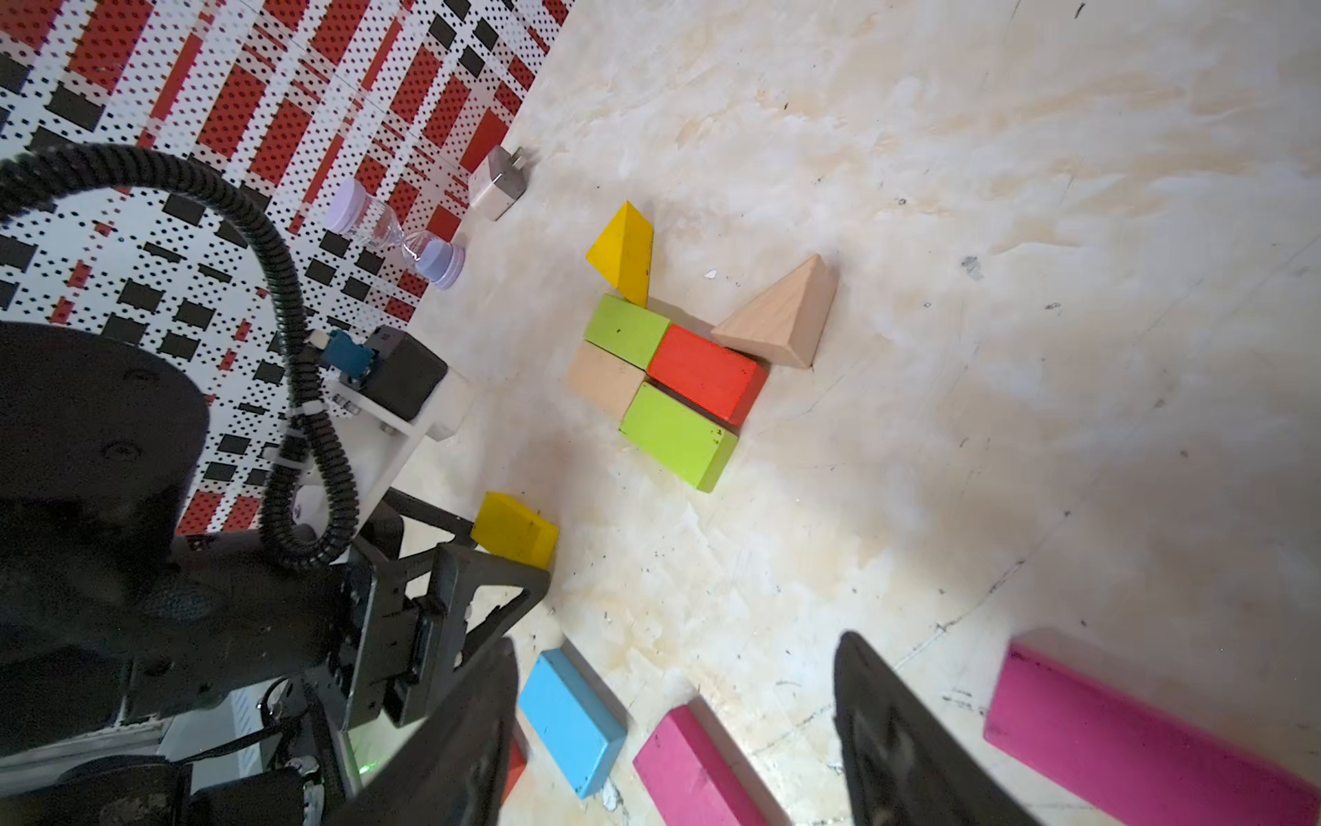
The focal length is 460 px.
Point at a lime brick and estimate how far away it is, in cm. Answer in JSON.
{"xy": [667, 428], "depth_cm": 23.4}
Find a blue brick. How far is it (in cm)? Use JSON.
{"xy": [580, 732], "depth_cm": 21.7}
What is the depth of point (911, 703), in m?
0.08
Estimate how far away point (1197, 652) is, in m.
0.13
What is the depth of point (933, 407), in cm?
18.4
